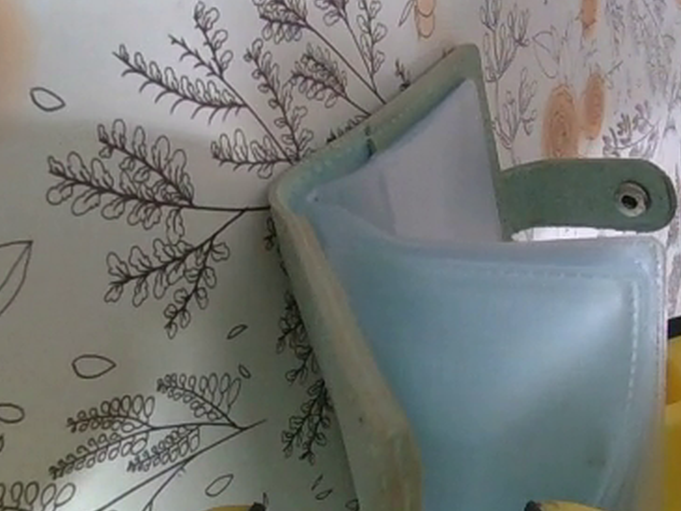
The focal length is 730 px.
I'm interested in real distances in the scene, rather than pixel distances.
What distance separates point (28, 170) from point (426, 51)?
106mm

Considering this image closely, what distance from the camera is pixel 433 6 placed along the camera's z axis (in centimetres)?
17.5

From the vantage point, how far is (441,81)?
6.88 inches

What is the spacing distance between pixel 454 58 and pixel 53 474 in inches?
5.20

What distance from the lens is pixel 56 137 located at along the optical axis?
97 mm

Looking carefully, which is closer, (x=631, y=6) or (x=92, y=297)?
(x=92, y=297)

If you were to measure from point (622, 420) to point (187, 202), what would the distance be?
0.245ft

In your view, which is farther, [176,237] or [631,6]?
[631,6]

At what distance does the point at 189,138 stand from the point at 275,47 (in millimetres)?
26

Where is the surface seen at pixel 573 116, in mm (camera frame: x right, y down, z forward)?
(87, -52, 268)

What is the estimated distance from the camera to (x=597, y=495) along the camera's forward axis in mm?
109

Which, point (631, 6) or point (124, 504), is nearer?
point (124, 504)

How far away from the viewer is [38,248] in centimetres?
9.6

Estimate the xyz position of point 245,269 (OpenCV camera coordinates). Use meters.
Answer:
(-0.017, 0.002, 0.129)

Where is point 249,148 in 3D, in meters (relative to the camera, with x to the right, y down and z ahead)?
(-0.016, -0.018, 0.127)

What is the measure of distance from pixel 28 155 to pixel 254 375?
0.06 meters

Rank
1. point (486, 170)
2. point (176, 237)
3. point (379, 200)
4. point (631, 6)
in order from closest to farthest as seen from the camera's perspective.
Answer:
point (176, 237)
point (379, 200)
point (486, 170)
point (631, 6)

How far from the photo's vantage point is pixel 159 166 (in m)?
0.11

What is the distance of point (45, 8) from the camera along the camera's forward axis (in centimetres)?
9.4

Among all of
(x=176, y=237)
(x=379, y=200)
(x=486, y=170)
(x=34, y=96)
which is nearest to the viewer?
(x=34, y=96)

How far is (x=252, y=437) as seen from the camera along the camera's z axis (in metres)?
0.14

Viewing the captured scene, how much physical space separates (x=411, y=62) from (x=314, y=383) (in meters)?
0.08

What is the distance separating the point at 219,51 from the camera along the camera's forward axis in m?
0.12
